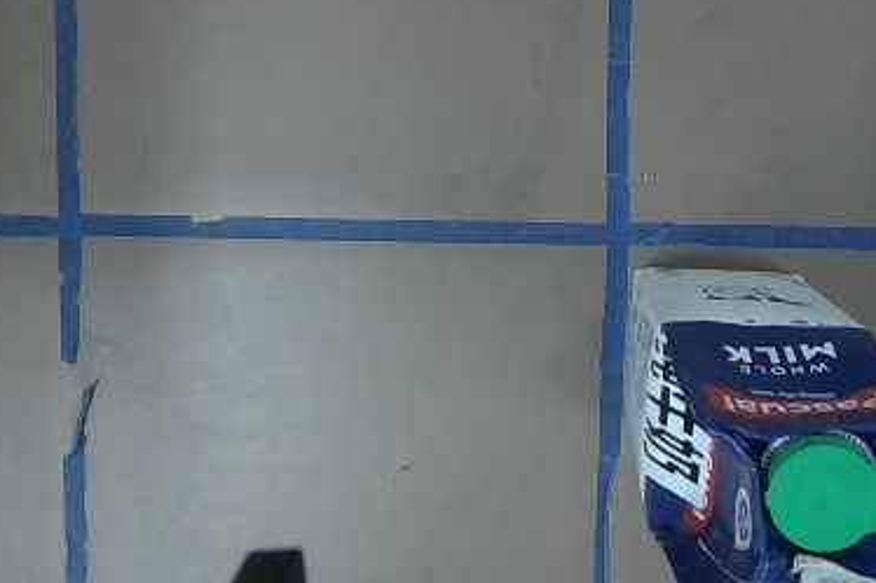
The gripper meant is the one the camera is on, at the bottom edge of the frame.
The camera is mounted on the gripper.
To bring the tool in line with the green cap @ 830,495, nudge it right.
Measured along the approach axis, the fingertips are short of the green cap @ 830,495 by 0.133 metres.
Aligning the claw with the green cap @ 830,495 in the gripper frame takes 0.064 metres to the right and 0.045 metres down.
